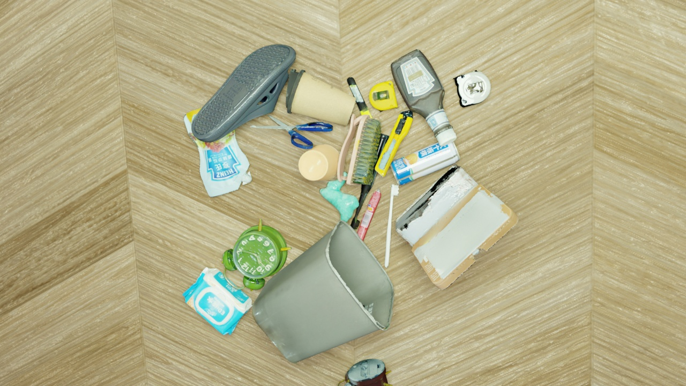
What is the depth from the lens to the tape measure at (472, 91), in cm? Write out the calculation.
Opposite edges: (457, 92), (490, 84)
Real size across the view ≈ 6.8 cm
Size in pixels = √((490 − 457)² + (92 − 84)²) = 34 px
Focal length ≈ 490 px
Distance from the camera = focal length × real size ÷ size in pixels = 490 × 6.8 ÷ 34 = 98.0 cm
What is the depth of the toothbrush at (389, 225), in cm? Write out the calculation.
Opposite edges: (395, 184), (385, 267)
Real size across the view ≈ 17.7 cm
Size in pixels = √((395 − 385)² + (267 − 184)²) = 84 px
Distance from the camera = focal length × real size ÷ size in pixels = 490 × 17.7 ÷ 84 = 103.2 cm
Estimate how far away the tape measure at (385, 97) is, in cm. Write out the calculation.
Opposite edges: (379, 83), (385, 110)
Real size across the view ≈ 5.7 cm
Size in pixels = √((385 − 379)² + (110 − 83)²) = 28 px
Distance from the camera = focal length × real size ÷ size in pixels = 490 × 5.7 ÷ 28 = 99.8 cm
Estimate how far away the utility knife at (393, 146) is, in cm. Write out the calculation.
Opposite edges: (409, 110), (379, 174)
Real size across the view ≈ 14.4 cm
Size in pixels = √((409 − 379)² + (174 − 110)²) = 71 px
Distance from the camera = focal length × real size ÷ size in pixels = 490 × 14.4 ÷ 71 = 99.4 cm
